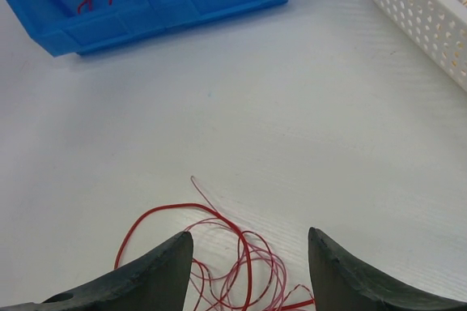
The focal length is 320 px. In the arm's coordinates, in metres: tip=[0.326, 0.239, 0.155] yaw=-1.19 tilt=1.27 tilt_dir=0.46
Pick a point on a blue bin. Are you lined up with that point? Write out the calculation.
Blue bin: at (65, 26)
Where the gripper would land if it went straight down: (292, 277)
Gap right in the image ≈ -0.230 m
Gap up in the image ≈ 0.271 m
Image right, in the arm's axes = (cos(yaw), sin(yaw)) = (cos(-1.19), sin(-1.19)) = (0.372, -0.928)
Image up, in the arm's axes = (-sin(yaw), cos(yaw)) = (0.928, 0.372)
Move = gap right · image right + gap up · image up = -0.230 · (0.372, -0.928) + 0.271 · (0.928, 0.372) = (0.166, 0.314) m
New position = tip + move = (0.326, 0.239) + (0.166, 0.314) = (0.492, 0.553) m
Distance to move = √(0.166² + 0.314²) = 0.355 m
Lined up (within 0.02 m)? 0.355 ≥ 0.02, so no
